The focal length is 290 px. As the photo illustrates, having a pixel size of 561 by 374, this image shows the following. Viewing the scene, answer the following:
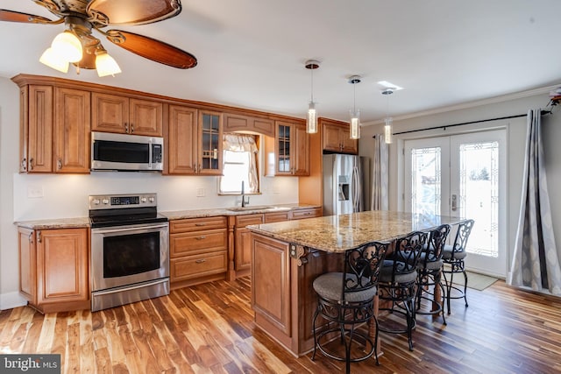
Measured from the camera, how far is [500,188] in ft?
12.9

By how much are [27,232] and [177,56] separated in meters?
2.64

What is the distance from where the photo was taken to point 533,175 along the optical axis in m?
3.45

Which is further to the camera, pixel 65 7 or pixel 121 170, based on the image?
pixel 121 170

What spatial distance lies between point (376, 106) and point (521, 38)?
6.80 ft

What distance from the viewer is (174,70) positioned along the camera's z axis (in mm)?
2836

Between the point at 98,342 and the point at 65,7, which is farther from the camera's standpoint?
the point at 98,342

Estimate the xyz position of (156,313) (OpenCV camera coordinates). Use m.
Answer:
(-1.29, 1.32, 3.00)

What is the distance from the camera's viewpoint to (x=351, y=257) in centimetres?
196

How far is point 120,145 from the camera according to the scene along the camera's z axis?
3.43 m

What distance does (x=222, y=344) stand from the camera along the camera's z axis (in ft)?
7.87

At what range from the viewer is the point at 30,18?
148 centimetres

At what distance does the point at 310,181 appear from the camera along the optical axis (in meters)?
5.26

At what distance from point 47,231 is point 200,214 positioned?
1.58m

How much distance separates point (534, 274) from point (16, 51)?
581cm

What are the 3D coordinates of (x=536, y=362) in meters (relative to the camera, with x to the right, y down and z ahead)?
(1.92, 1.32, 2.16)

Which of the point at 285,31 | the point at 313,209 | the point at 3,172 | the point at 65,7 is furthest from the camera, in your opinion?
the point at 313,209

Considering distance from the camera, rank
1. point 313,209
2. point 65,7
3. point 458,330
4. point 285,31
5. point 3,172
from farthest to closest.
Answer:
point 313,209
point 3,172
point 458,330
point 285,31
point 65,7

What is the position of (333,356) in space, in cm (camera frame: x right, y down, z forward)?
(41, 131, 222)

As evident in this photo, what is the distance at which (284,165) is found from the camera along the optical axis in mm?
4914

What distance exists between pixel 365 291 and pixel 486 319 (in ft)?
5.60

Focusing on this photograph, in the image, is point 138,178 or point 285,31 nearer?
point 285,31

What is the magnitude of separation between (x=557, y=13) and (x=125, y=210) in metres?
4.43
